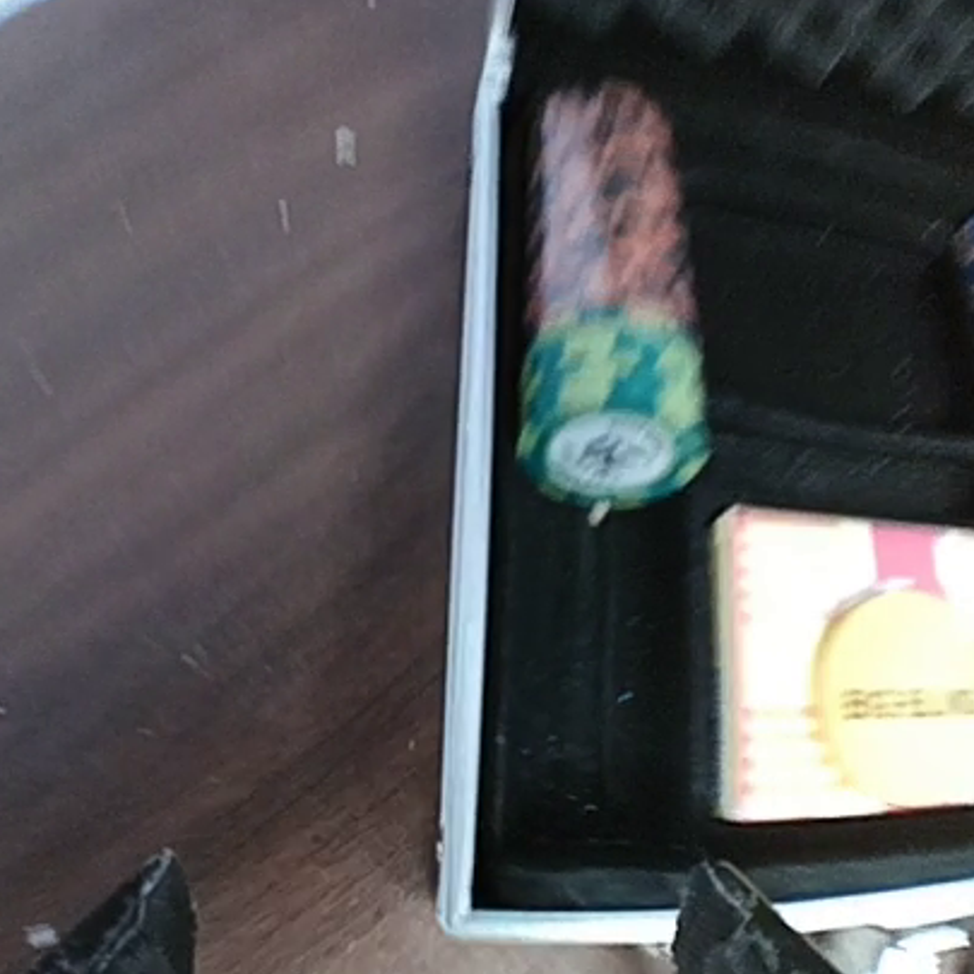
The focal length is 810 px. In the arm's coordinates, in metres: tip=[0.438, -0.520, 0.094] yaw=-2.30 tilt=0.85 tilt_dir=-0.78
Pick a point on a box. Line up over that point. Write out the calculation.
Box: pixel (874, 66)
Spot straight below the gripper: (415, 883)
Offset right in the image ≈ 0.127 m
Offset up in the image ≈ 0.198 m
Image right, in the arm's axes = (cos(yaw), sin(yaw)) = (cos(-2.30), sin(-2.30)) = (-0.666, -0.746)
Image up, in the arm's axes = (-sin(yaw), cos(yaw)) = (0.746, -0.666)
Move = offset right * image right + offset up * image up = 0.127 * (-0.666, -0.746) + 0.198 * (0.746, -0.666) = (0.063, -0.227) m
Goal = tip + move = (0.438, -0.520) + (0.063, -0.227) = (0.501, -0.747) m
Length of the move = sqrt(0.063^2 + (-0.227)^2) = 0.236 m
Lined up already (within 0.02 m)? 0.236 >= 0.02, so no
